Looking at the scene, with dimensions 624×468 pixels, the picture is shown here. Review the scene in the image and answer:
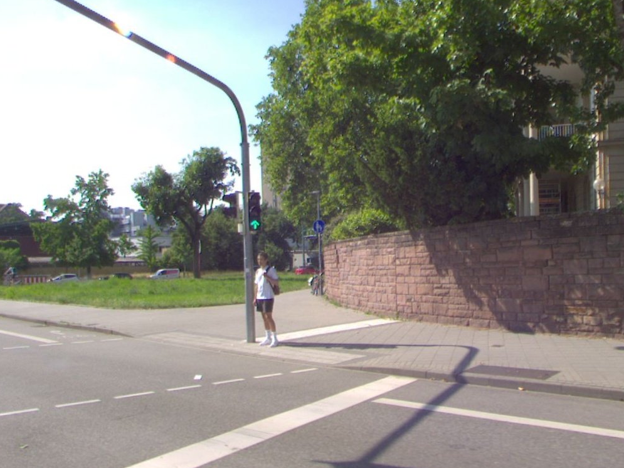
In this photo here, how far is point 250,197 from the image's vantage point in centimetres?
1337

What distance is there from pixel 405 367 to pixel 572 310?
4406 mm

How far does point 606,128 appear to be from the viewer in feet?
36.0

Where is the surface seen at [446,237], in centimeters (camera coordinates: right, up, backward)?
(329, -8, -1482)

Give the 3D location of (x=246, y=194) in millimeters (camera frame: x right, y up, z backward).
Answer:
(-1390, 825, -13602)

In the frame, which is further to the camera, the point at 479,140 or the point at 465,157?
the point at 465,157

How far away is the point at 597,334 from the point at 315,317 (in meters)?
8.67

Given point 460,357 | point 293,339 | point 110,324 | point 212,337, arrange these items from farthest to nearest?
point 110,324
point 212,337
point 293,339
point 460,357

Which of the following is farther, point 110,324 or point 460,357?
point 110,324

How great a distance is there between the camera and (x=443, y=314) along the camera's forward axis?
49.0 ft

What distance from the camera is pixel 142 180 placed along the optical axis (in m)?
53.0

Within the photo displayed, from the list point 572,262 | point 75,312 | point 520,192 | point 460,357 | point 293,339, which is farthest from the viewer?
point 520,192

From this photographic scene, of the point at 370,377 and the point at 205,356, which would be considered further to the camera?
the point at 205,356

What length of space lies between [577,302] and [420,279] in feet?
15.8

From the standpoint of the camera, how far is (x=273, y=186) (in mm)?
38040

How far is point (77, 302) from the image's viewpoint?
26972 mm

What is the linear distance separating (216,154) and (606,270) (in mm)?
43963

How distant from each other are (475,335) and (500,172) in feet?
12.0

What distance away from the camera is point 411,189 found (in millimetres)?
13732

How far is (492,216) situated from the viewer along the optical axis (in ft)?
46.4

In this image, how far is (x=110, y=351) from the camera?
12628 mm

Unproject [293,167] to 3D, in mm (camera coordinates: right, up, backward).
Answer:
(-1024, 3826, -37412)

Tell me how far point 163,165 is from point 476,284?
43491 mm
